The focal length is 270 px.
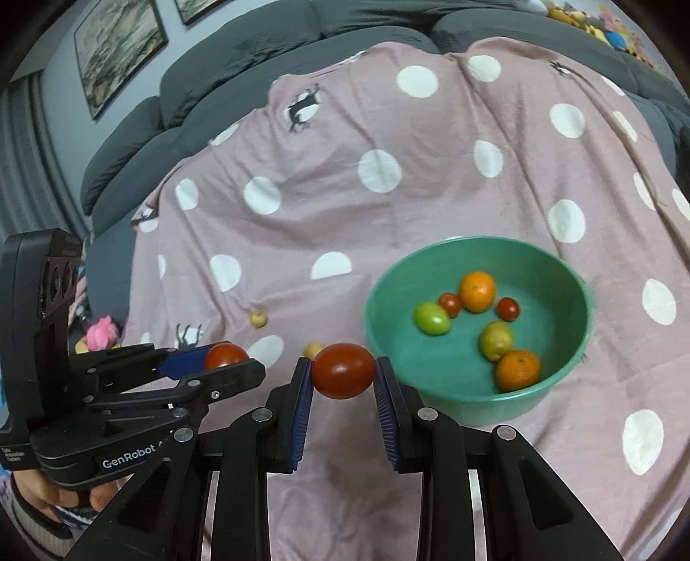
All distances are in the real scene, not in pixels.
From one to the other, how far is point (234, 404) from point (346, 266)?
0.905 feet

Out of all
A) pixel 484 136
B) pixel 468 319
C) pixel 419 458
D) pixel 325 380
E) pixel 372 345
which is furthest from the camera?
pixel 484 136

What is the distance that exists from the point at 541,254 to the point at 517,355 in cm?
11.3

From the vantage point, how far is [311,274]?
44.3cm

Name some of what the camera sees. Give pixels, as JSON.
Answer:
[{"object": "round green plastic bowl", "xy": [479, 328]}]

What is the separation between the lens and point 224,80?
1.590 ft

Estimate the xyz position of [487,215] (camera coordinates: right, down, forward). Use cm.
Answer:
(23.7, -12.8, 37.9)

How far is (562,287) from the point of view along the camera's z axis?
7.62 inches

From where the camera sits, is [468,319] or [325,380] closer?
[325,380]

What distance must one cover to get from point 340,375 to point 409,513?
0.14 metres

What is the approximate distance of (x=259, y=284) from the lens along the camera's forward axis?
1.457ft

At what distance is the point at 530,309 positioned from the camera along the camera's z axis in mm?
244

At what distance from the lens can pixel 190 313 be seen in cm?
42.9

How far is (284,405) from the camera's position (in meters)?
0.08

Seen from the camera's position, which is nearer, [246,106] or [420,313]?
[420,313]

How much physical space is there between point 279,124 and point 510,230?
425mm

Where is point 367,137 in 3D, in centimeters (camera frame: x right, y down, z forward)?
(3.7, -24.4, 36.3)

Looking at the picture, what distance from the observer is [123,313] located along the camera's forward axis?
572 millimetres
